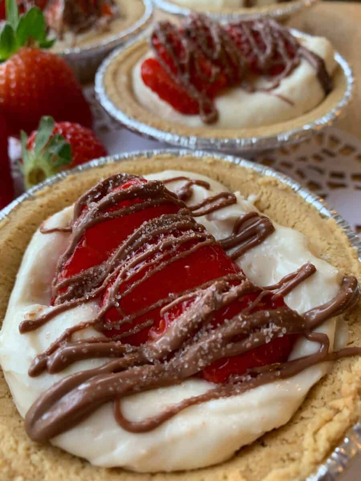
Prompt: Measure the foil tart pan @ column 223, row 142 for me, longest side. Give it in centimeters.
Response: approximately 7.3 centimetres

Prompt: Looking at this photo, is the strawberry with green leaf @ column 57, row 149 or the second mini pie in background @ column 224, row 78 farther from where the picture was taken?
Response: the second mini pie in background

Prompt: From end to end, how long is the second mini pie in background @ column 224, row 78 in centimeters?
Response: approximately 8.5 centimetres

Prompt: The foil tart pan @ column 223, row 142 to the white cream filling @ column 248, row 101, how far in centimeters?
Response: approximately 2.4 centimetres

